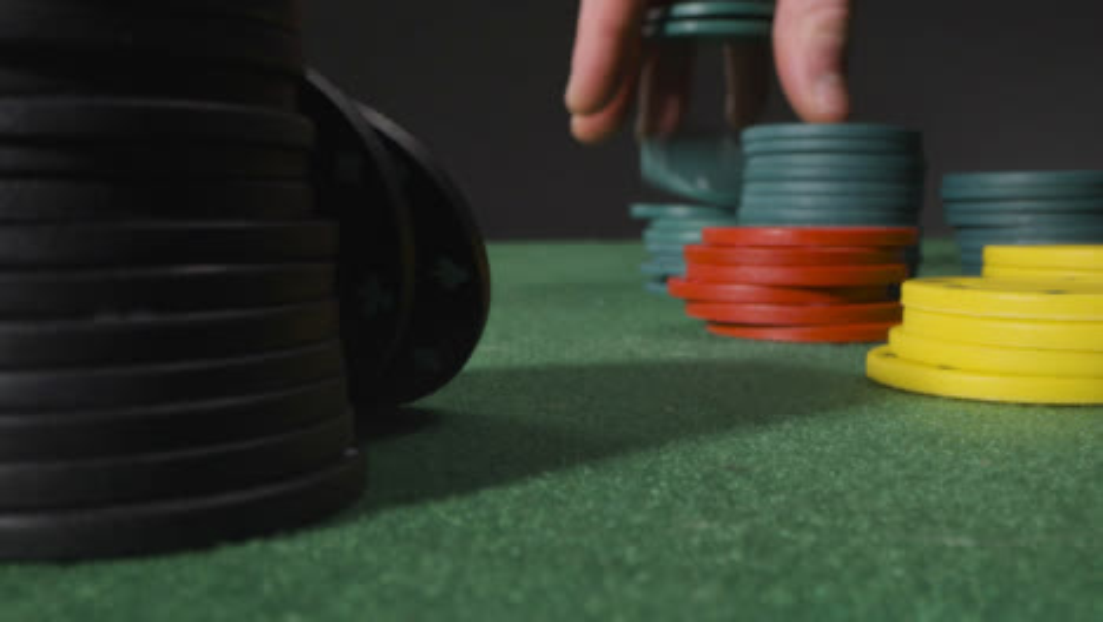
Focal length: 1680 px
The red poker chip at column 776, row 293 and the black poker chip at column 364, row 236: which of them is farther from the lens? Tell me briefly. I'd go with the red poker chip.
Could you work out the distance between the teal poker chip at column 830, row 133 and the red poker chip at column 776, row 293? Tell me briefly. It's about 0.064 metres.
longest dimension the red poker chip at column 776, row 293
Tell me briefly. About 0.041 metres, I think.
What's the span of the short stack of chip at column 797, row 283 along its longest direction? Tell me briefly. That's around 0.040 metres.
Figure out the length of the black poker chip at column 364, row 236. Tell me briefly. Estimated 0.039 metres.
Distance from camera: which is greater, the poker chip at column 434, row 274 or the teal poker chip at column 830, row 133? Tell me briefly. It would be the teal poker chip.
